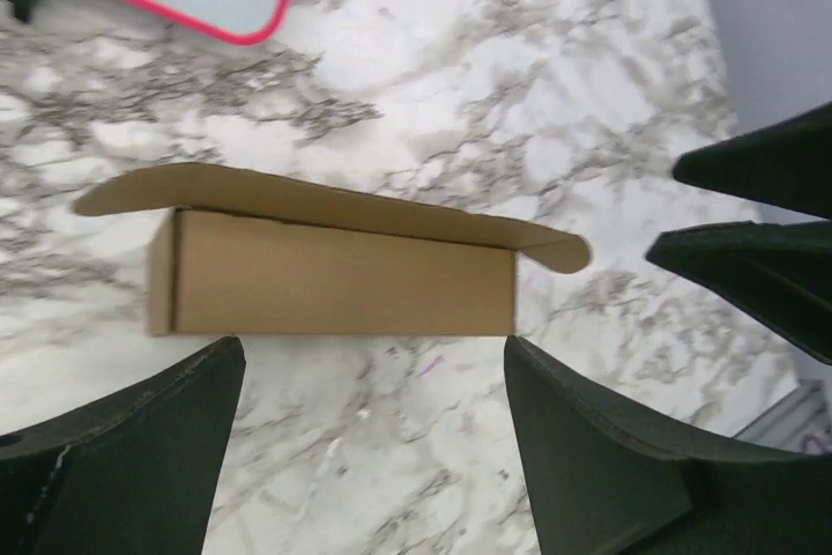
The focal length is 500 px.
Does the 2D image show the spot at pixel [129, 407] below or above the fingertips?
below
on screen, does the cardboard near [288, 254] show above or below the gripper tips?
above
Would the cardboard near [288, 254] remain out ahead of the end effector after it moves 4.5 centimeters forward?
yes
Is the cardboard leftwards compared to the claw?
yes
